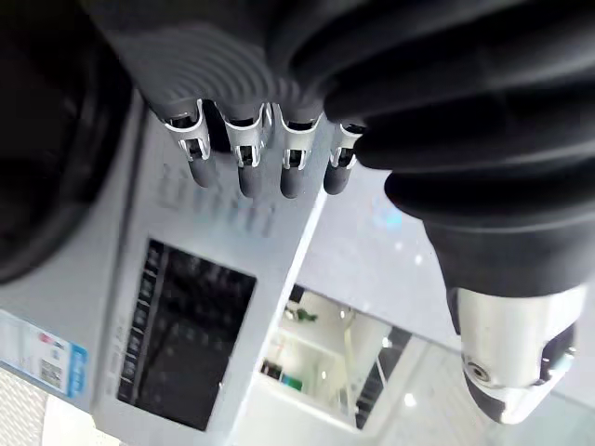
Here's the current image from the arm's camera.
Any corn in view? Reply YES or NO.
NO
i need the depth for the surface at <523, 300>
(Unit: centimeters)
9.5
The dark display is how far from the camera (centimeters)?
17.5
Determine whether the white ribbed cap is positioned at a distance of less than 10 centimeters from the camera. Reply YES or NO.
no white ribbed cap visible
